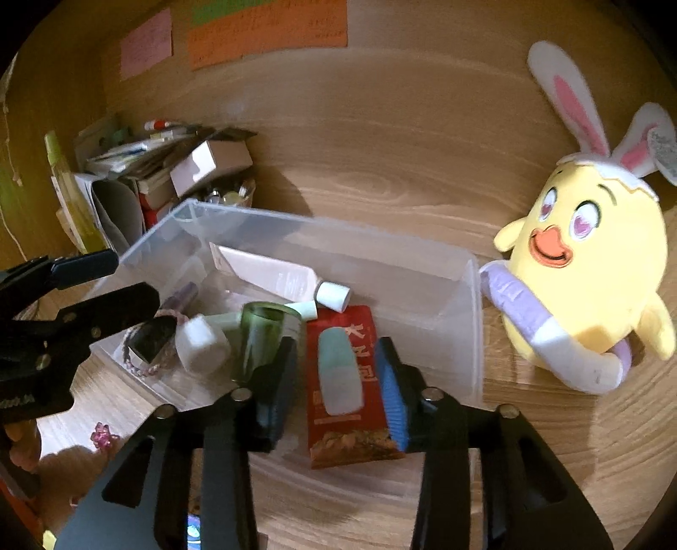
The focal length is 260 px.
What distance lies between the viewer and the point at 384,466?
134mm

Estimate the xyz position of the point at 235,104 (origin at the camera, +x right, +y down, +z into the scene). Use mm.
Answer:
(-115, -207, 240)

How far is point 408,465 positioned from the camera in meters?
0.134

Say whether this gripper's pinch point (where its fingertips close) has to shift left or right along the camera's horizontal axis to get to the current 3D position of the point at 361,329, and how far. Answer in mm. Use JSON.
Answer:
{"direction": "right", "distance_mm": 21}

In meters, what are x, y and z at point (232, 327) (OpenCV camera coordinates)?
(-0.075, 0.034, 0.182)

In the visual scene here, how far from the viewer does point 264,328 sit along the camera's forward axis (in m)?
0.151

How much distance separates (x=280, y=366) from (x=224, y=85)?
311 mm

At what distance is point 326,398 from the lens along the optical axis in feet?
0.473

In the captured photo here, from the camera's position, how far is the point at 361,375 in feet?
0.540

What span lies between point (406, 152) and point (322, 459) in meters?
0.262

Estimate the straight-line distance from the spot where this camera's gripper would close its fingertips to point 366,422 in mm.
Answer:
46

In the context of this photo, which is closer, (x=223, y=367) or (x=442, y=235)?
(x=223, y=367)

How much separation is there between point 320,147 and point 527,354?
0.276m

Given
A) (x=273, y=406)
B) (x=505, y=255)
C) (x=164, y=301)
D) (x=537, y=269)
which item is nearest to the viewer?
(x=273, y=406)

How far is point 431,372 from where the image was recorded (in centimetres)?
18.1

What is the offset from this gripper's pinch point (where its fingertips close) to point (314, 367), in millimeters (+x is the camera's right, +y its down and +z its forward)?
(-14, 21, 37)

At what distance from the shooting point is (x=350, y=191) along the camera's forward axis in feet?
0.921

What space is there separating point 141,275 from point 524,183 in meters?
0.367

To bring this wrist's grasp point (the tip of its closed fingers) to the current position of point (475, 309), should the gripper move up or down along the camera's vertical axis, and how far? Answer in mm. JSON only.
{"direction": "up", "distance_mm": 21}

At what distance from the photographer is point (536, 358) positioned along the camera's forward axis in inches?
5.60

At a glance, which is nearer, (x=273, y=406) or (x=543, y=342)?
(x=273, y=406)

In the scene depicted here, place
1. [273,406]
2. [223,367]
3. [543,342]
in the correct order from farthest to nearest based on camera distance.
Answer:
[223,367], [543,342], [273,406]

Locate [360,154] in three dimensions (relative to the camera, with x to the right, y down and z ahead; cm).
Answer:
(2.8, -13.1, 24.7)

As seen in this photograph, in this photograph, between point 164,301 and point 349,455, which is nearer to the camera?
point 349,455

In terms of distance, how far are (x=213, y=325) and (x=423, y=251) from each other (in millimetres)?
155

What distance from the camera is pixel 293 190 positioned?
30.2cm

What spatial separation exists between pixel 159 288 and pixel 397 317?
214 mm
